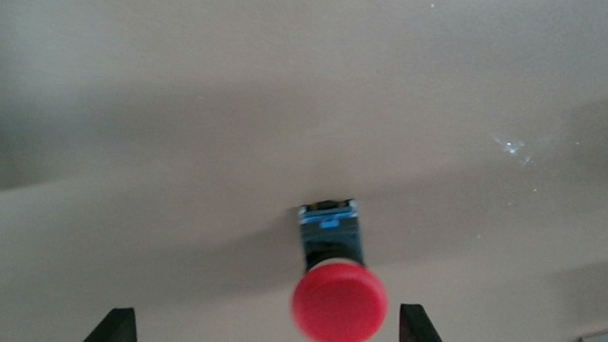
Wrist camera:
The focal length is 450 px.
Tool tip moves 1 cm along its heading. Still short of the red button at (340, 304) afterwards?
yes
By how much, and which way, is the red button at (340, 304) off to the side of the gripper, in cm? Roughly is fine. Reply in plain English.
It comes to 3 cm to the right.
